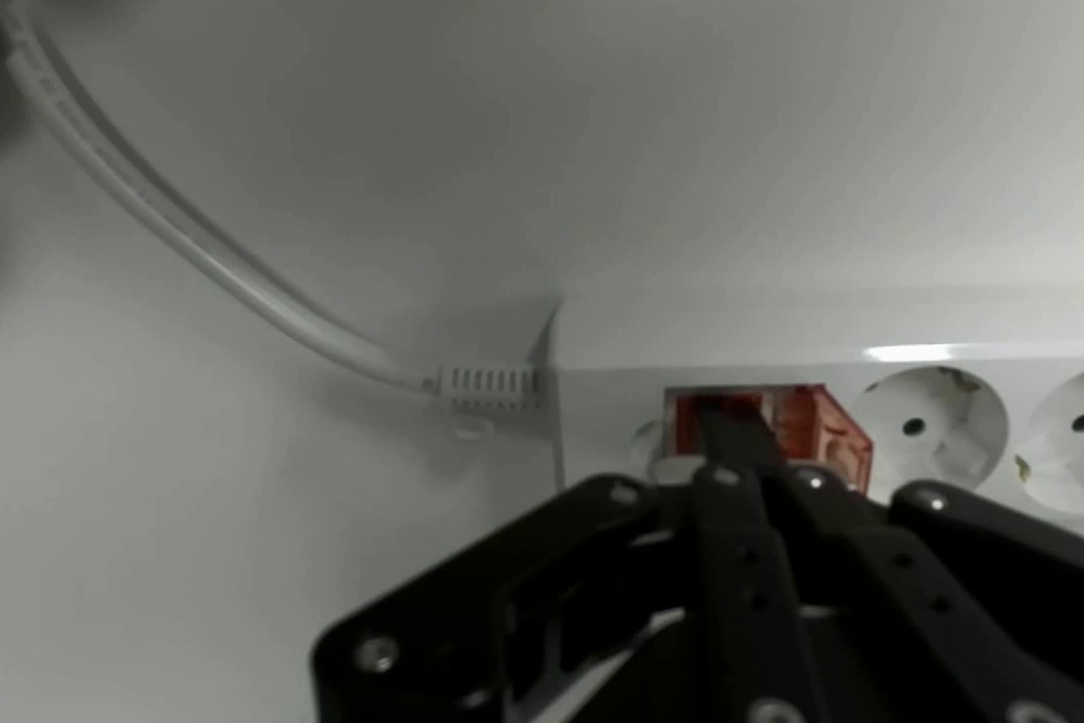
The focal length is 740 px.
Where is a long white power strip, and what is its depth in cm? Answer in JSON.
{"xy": [1039, 394], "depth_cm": 17.1}
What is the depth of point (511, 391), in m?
0.197
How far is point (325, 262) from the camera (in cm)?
20.4
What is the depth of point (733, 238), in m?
0.200
